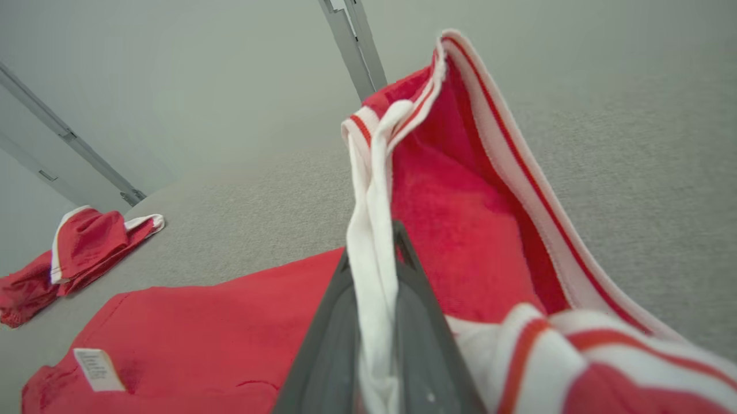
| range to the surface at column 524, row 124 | 239 mm |
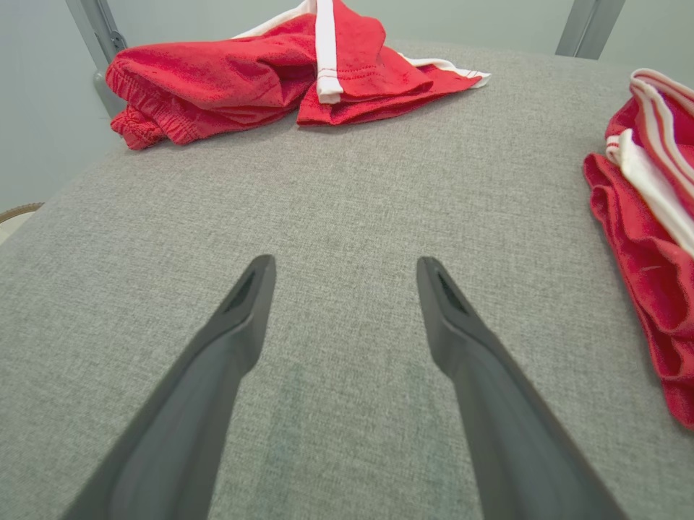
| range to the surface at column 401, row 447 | 127 mm |
